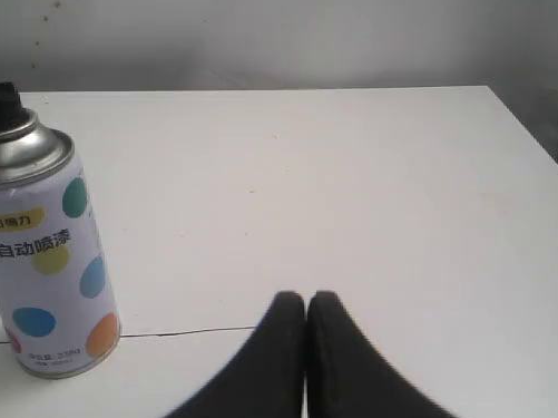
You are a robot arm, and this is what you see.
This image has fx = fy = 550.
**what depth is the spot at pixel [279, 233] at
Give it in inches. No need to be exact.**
18

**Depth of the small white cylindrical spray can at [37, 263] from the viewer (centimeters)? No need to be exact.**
28

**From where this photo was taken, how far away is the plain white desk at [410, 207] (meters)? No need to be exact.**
0.48

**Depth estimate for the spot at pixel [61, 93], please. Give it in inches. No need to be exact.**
27

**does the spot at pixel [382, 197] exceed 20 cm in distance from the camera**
Yep.

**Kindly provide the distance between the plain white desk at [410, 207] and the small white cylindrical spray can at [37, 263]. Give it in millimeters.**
309

